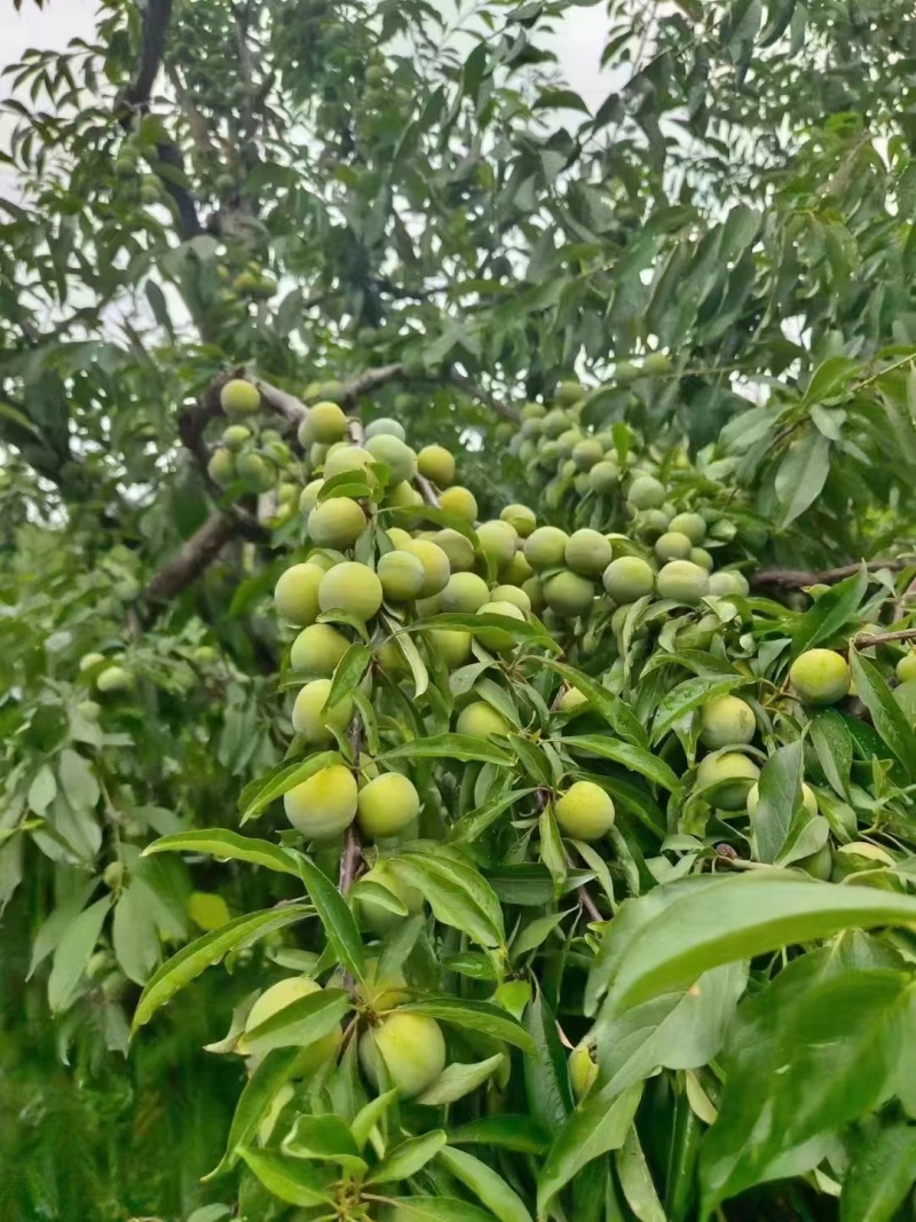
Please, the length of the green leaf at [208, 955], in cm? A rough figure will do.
10 centimeters.
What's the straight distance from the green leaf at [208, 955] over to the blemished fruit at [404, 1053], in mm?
98 millimeters.
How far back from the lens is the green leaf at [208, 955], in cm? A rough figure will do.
57 centimeters.
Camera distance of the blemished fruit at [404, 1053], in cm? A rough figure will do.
55 centimeters.
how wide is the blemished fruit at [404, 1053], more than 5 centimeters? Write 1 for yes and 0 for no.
0
